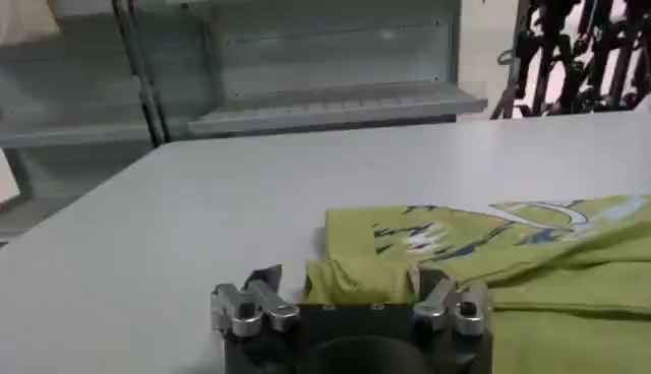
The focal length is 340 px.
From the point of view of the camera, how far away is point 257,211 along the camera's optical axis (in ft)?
1.120

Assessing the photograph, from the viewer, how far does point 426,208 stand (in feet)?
0.940

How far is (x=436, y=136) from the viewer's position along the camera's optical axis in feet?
1.690

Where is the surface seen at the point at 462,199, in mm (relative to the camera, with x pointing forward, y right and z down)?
(328, 133, 8)

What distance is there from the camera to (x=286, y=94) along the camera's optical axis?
50.93 inches

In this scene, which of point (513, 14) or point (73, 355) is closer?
point (73, 355)

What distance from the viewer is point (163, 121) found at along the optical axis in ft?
3.032

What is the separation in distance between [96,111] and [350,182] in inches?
52.83

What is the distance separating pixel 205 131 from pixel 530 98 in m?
1.124

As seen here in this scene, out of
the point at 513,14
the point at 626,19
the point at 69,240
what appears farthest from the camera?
the point at 513,14

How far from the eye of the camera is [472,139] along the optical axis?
48.9cm

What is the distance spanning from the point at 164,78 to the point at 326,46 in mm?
600

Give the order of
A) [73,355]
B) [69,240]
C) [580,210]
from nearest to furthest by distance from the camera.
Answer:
[73,355], [580,210], [69,240]

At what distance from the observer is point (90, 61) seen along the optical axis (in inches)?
51.12

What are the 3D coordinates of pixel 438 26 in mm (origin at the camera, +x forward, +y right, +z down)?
(1220, 411, -601)

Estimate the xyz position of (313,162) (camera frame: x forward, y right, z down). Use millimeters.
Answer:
(457, -17, -40)

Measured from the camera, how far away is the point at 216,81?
4.260 feet

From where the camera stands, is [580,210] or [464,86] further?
[464,86]

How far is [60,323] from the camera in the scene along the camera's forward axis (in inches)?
8.69

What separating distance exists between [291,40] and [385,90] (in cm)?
40.3

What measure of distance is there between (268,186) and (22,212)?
5.055ft

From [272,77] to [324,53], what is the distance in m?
0.224
